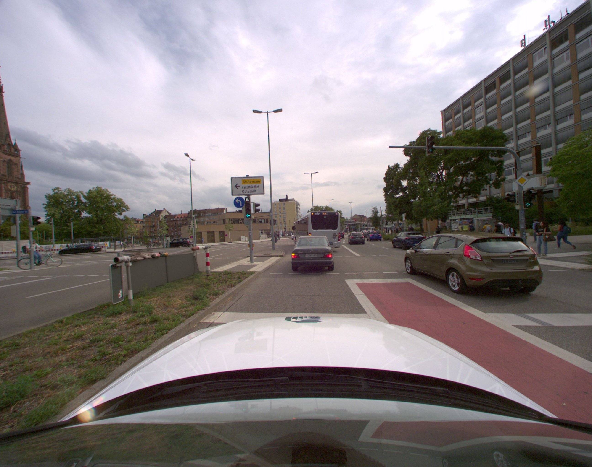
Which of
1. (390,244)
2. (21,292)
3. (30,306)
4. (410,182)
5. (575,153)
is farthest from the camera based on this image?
(410,182)

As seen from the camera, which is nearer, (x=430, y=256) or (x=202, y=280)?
(x=430, y=256)

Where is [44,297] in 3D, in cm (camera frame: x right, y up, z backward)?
(-681, -173, -591)

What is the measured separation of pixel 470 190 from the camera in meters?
38.0

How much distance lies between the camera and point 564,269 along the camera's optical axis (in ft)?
25.0

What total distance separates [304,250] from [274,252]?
899cm

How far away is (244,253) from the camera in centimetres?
1850

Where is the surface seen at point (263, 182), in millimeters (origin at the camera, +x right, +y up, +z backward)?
(-1938, 2603, -11653)

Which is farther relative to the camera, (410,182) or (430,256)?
(410,182)

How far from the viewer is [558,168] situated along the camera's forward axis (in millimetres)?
11800

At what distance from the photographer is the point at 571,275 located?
6712mm

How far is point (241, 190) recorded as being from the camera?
37.9 feet

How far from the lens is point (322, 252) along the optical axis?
7.94m

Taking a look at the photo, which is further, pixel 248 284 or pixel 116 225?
pixel 116 225

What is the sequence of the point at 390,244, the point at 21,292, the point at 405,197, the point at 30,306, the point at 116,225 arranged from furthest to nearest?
the point at 116,225 > the point at 405,197 > the point at 390,244 > the point at 21,292 > the point at 30,306

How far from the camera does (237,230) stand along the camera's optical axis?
194 ft

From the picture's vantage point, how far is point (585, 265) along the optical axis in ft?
25.9

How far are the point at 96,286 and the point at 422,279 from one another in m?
10.3

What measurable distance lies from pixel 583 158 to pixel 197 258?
22316 mm

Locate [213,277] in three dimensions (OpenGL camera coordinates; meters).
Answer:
(-2.98, -1.53, -7.62)

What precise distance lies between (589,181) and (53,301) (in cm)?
2049

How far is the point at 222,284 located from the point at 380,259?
8.69 metres

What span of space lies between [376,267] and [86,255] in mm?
36520
